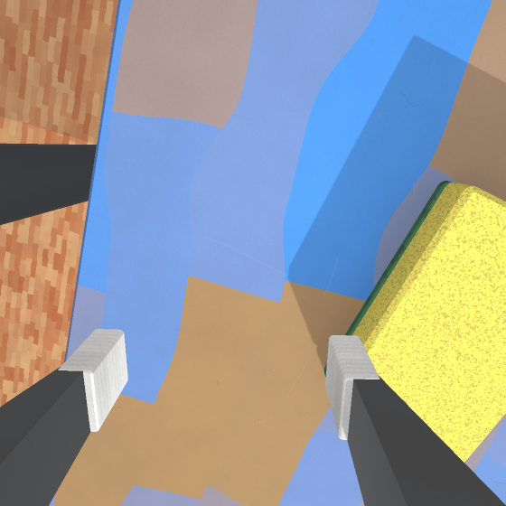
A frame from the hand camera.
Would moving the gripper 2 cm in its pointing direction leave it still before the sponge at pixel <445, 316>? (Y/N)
Y
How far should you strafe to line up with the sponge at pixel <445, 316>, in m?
Right 0.08 m
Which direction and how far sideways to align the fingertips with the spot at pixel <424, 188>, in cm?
Right 8 cm
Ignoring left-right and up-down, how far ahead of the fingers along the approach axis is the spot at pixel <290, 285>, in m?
0.06 m
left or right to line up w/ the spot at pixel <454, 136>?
Right
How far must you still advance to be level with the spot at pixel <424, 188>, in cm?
6 cm
